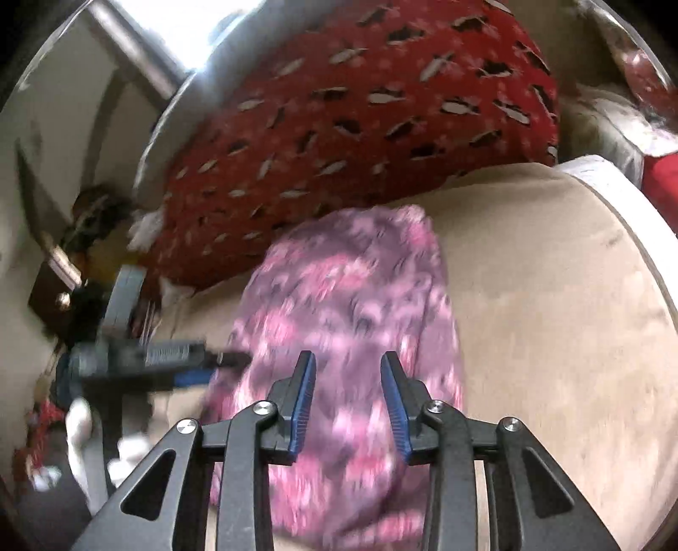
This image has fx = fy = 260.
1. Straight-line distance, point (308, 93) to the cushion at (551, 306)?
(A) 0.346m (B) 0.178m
A
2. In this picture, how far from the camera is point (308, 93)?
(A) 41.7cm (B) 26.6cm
B
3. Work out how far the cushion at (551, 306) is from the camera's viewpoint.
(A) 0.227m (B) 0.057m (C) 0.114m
C
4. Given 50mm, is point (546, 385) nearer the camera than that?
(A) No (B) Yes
A
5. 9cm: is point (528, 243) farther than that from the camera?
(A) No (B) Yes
B
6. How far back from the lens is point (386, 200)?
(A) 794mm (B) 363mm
B
